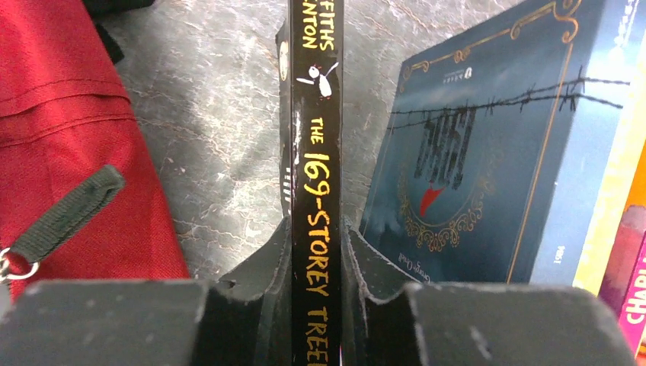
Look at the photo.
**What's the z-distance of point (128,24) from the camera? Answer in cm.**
21.6cm

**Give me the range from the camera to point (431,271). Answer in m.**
0.157m

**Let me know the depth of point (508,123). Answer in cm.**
12.2cm

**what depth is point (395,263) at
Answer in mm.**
193mm

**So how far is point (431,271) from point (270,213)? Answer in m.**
0.122m

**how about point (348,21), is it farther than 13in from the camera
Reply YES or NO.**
NO

